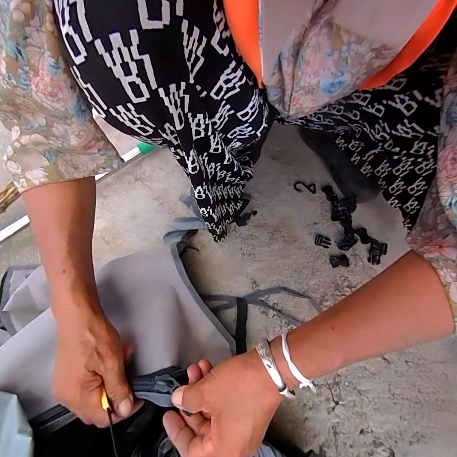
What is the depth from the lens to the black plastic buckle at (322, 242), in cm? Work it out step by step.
Edge pixels: (314, 239), (331, 243)
Physical span parallel to the image plane ≈ 3.9 cm
Span in the image = √((331 - 314)² + (243 - 239)²) = 17 px
Focal length ≈ 240 px
Distance = focal length · physical span / span in the image = 240 · 3.9 / 17 = 55.1 cm
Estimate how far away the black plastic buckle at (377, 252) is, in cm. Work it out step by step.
Edge pixels: (377, 240), (377, 265)
Physical span parallel to the image plane ≈ 5.4 cm
Span in the image = 265 - 240 = 25 px
Distance = focal length · physical span / span in the image = 240 · 5.4 / 25 = 51.8 cm
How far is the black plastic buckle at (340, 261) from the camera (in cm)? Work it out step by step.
Edge pixels: (329, 261), (349, 261)
Physical span parallel to the image plane ≈ 4.3 cm
Span in the image = 349 - 329 = 20 px
Distance = focal length · physical span / span in the image = 240 · 4.3 / 20 = 51.6 cm
